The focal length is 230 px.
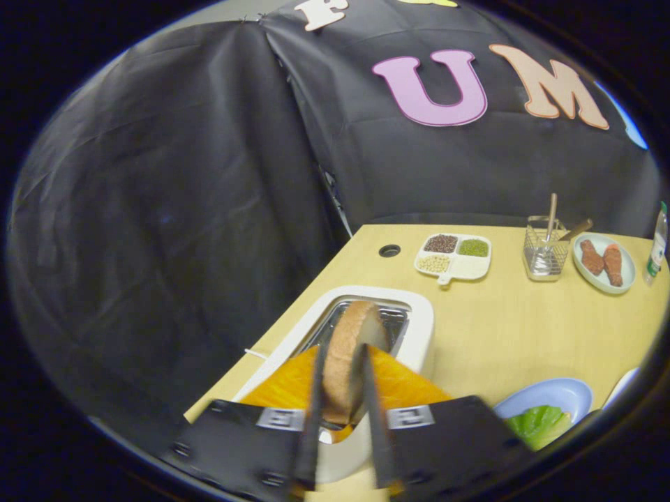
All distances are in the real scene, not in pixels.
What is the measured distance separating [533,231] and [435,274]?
238 mm

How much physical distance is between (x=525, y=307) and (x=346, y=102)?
847mm

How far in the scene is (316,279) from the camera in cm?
60.2

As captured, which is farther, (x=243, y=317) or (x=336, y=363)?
(x=243, y=317)

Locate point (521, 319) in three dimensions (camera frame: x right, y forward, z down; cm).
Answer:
(31.9, 27.8, 13.2)

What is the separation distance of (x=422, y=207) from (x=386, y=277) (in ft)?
1.30

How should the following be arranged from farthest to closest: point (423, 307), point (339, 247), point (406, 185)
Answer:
point (339, 247) → point (406, 185) → point (423, 307)

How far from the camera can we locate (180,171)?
0.42m

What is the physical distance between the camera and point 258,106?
0.53 meters

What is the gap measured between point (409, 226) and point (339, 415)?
26.85 inches

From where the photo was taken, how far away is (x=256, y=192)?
57.0 centimetres

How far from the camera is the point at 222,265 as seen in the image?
1.705 feet

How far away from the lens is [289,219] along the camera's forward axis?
0.67 metres

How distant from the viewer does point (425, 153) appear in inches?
25.08

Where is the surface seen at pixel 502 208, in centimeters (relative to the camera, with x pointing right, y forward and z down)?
(55.0, 59.7, -16.8)

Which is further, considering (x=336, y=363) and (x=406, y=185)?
(x=406, y=185)

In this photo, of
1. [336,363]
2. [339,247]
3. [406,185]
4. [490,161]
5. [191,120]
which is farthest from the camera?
[339,247]

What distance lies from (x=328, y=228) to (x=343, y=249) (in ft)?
0.57

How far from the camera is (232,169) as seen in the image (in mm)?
513

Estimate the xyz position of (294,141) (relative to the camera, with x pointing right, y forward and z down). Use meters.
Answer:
(-0.134, 0.661, -0.409)

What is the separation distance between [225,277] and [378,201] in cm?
60.9

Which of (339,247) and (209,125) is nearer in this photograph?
(209,125)

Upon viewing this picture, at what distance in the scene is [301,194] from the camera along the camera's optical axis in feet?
2.31
